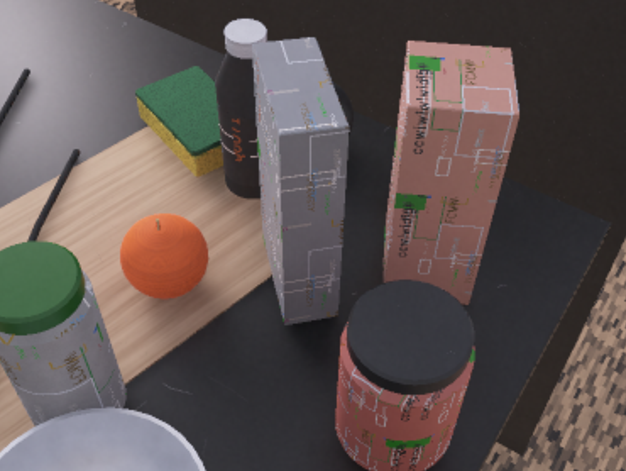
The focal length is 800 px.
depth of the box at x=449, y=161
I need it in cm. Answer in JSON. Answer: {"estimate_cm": 50.4}
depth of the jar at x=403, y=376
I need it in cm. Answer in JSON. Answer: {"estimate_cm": 43.4}
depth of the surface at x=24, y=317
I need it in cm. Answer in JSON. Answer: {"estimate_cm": 43.1}
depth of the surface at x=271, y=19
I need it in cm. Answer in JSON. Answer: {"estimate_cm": 113.4}
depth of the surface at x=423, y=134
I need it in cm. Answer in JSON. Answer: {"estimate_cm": 48.9}
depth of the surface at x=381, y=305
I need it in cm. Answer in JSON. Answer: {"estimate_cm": 46.6}
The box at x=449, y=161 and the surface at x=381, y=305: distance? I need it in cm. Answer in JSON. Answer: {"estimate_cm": 10.6}
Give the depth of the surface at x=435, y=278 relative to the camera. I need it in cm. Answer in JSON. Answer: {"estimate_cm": 59.2}
